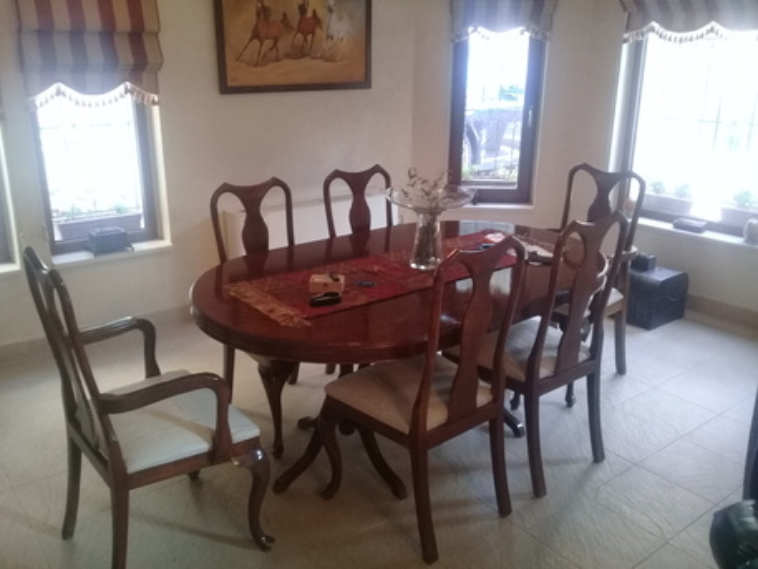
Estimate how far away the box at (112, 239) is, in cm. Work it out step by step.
Endpoints: (87, 244), (129, 237)
Actual span ≈ 23.2 cm
Apparent span = √((129 − 87)² + (244 − 237)²) = 43 px
Focal length ≈ 680 px
Depth = focal length × actual span ÷ apparent span = 680 × 23.2 ÷ 43 = 366.9 cm
